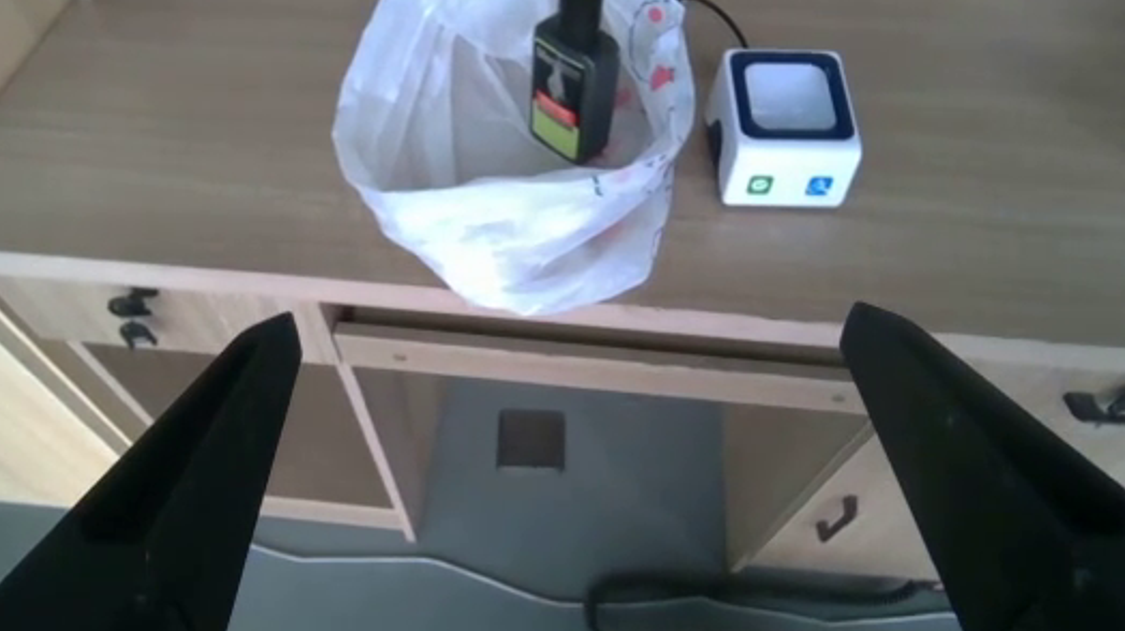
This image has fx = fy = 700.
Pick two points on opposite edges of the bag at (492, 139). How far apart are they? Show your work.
Physical size ≈ 25.9 cm
Opposite edges: (333, 139), (685, 139)
Size in the image = 685 - 333 = 352 px
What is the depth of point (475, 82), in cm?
61.5
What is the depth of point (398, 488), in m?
0.95
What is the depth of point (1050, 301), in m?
0.51
